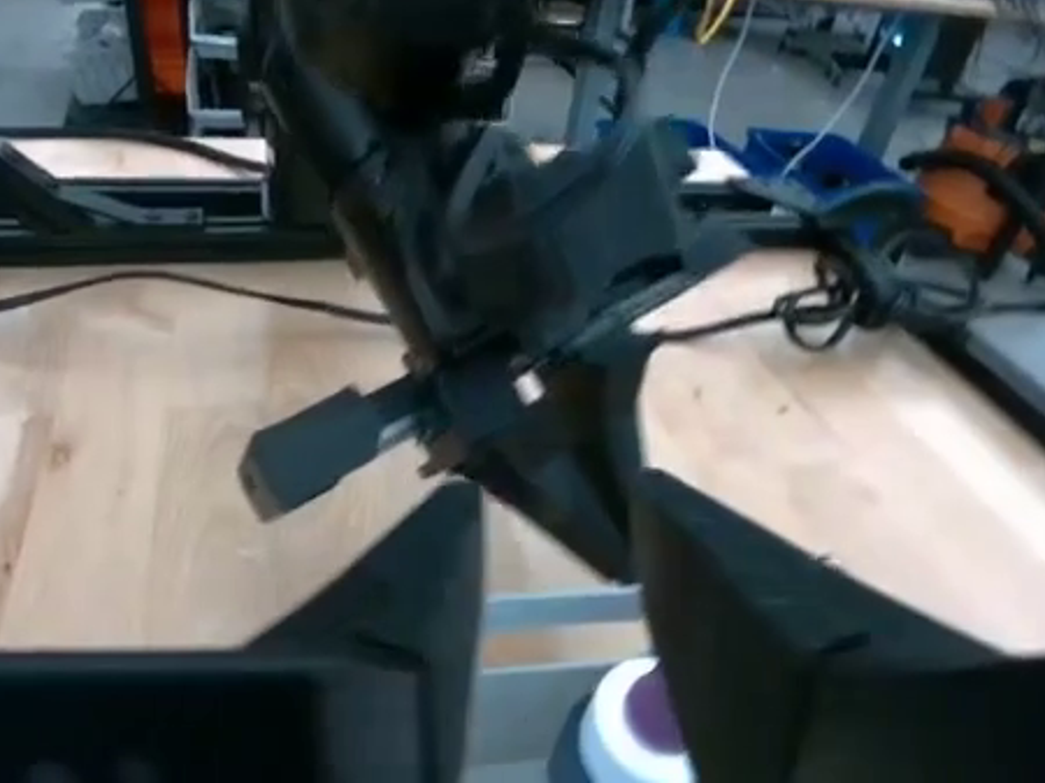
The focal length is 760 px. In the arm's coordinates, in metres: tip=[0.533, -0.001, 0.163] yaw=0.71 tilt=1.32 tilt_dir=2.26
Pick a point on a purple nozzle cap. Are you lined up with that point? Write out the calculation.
Purple nozzle cap: at (651, 714)
Spot straight below the gripper: below the picture
Offset right in the picture ≈ 0.029 m
Offset up in the picture ≈ 0.006 m
Picture right, in the arm's axes = (cos(yaw), sin(yaw)) = (cos(0.71), sin(0.71)) = (0.758, 0.652)
Picture up, in the arm's axes = (-sin(yaw), cos(yaw)) = (-0.652, 0.758)
Move = offset right · picture right + offset up · picture up = 0.029 · (0.758, 0.652) + 0.006 · (-0.652, 0.758) = (0.018, 0.023) m
Goal = tip + move = (0.533, -0.001) + (0.018, 0.023) = (0.551, 0.022) m
Length of the move = √(0.018² + 0.023²) = 0.029 m
Lined up (within 0.02 m)? 0.029 ≥ 0.02, so no
